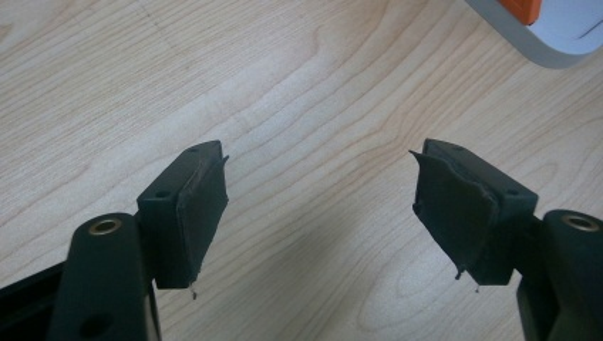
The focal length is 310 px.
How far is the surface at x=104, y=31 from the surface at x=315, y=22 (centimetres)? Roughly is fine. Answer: approximately 11 cm
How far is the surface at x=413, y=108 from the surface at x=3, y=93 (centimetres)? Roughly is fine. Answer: approximately 20 cm
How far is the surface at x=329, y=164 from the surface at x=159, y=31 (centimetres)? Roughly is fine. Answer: approximately 12 cm
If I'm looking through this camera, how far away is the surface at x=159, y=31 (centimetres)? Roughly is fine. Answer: approximately 16 cm
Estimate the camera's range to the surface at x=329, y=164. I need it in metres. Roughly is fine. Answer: approximately 0.15 m
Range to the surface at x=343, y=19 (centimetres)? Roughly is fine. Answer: approximately 17 cm
